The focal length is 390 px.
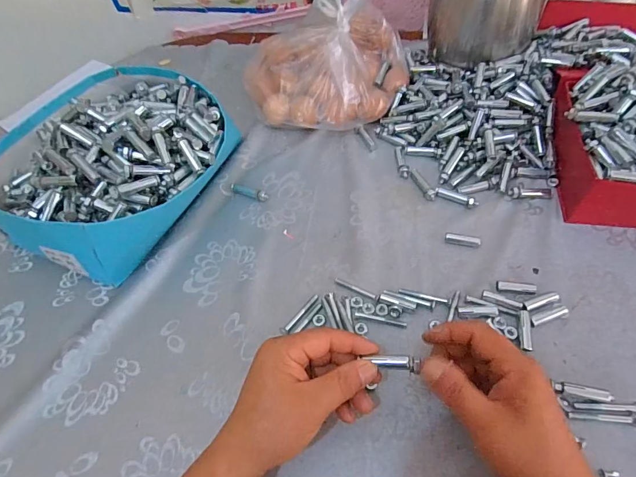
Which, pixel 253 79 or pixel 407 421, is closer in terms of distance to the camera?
pixel 407 421

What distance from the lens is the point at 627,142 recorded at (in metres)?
0.404

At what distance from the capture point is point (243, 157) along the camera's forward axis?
577 mm

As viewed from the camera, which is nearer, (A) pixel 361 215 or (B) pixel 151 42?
(A) pixel 361 215

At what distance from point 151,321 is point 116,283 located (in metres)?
0.071

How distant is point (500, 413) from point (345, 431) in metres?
0.149

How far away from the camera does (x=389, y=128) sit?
562 mm

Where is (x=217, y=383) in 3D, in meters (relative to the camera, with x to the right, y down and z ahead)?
(-0.098, 0.143, 0.402)

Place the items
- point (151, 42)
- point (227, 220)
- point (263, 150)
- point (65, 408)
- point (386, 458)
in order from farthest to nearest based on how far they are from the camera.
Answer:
point (151, 42), point (263, 150), point (227, 220), point (65, 408), point (386, 458)

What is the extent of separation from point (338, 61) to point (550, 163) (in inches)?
12.27

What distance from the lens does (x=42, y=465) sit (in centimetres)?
37.8

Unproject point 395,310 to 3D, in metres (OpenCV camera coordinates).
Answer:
(0.083, 0.076, 0.417)

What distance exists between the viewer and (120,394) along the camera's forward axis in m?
0.408

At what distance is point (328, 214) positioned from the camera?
19.99 inches

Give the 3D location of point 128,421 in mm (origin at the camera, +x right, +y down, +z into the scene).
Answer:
(-180, 174, 394)

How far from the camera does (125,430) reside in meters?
0.389

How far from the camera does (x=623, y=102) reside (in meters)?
0.427

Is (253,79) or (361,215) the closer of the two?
(361,215)

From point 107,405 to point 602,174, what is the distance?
0.559 metres

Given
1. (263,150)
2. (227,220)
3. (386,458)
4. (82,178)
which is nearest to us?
(386,458)

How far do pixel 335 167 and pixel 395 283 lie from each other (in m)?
0.199

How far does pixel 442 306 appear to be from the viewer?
1.373 feet

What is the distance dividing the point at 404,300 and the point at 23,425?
0.391 m
